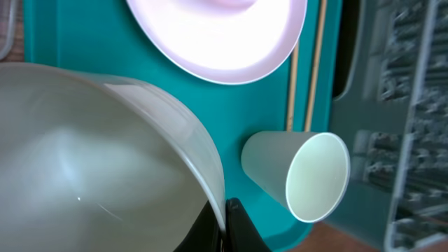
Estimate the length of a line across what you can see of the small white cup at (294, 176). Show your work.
Real span ≈ 9.3 cm
Opposite edges: (249, 176), (348, 178)
Apparent span = √((348 - 249)² + (178 - 176)²) = 99 px
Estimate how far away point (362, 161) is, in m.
0.262
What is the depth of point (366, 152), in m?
0.260
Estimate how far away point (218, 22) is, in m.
0.220
